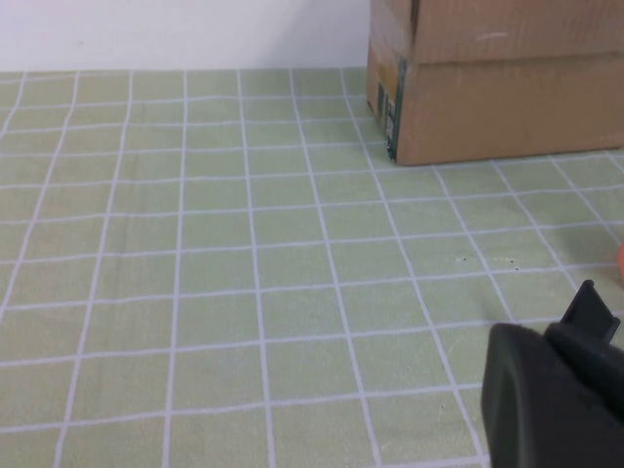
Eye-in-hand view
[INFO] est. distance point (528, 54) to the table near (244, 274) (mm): 249
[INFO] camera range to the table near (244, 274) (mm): 372
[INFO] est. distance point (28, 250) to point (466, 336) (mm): 279
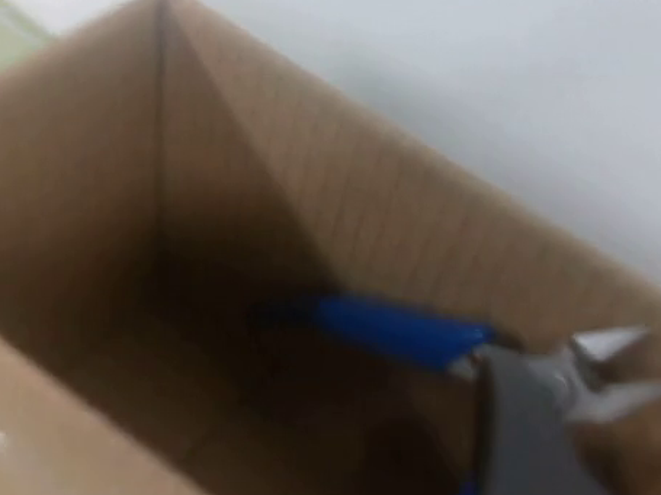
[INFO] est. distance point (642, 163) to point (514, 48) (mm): 52
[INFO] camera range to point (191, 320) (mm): 339
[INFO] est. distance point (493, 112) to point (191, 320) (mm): 139
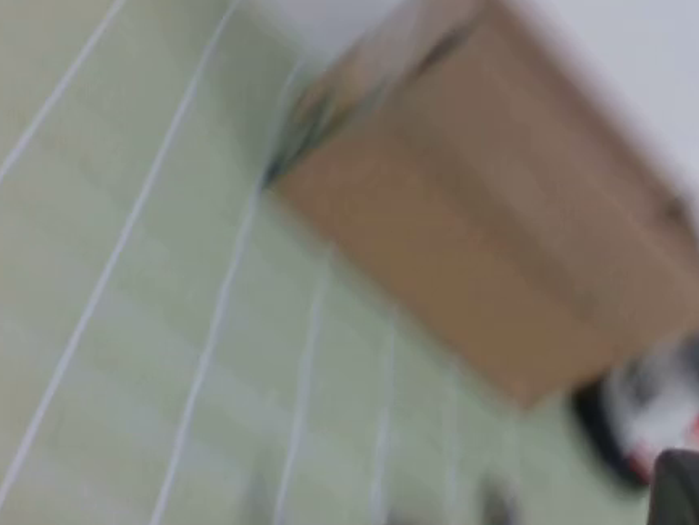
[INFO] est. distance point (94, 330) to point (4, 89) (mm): 105
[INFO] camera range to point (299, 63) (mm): 579
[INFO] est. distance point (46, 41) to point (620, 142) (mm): 311
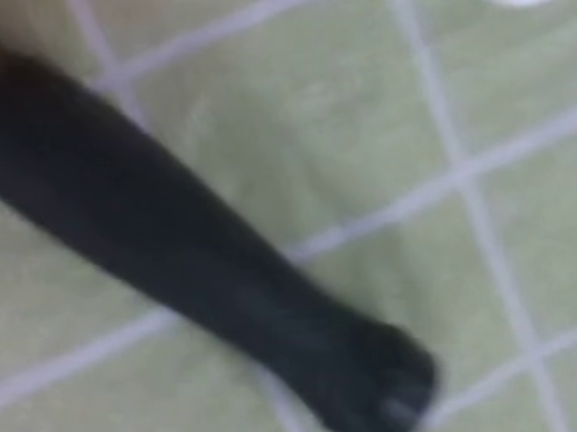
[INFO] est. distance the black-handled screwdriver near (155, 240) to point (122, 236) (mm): 5
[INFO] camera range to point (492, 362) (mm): 204
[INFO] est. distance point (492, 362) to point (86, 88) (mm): 89
